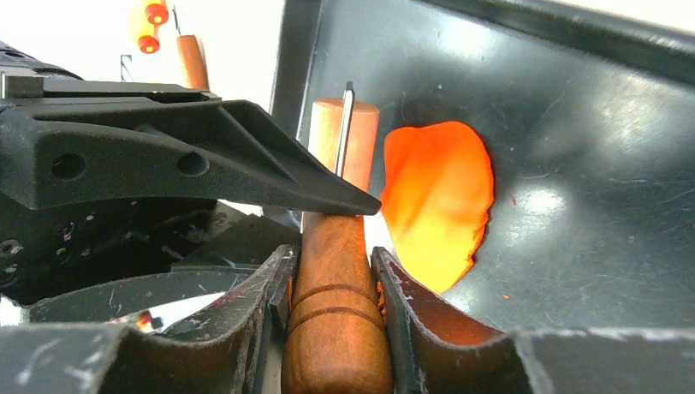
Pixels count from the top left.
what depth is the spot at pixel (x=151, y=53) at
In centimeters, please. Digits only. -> 55.4
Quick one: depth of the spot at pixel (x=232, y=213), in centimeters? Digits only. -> 17.9
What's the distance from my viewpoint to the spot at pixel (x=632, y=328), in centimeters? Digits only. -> 16.8
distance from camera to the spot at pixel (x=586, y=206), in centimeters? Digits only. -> 17.3
